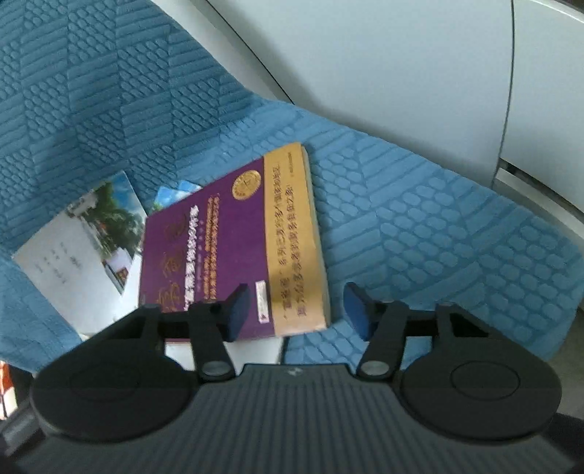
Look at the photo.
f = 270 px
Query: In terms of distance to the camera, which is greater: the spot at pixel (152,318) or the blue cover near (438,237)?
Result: It would be the blue cover near (438,237).
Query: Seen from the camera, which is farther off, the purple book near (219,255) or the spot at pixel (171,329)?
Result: the purple book near (219,255)
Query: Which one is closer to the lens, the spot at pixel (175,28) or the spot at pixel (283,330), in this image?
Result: The spot at pixel (283,330) is nearer the lens.
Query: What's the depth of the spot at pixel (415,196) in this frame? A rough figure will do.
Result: The spot at pixel (415,196) sits about 17 cm away.
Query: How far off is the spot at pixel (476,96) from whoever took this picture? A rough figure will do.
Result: It's roughly 18 cm from the lens.
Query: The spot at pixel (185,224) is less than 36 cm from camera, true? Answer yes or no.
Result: Yes
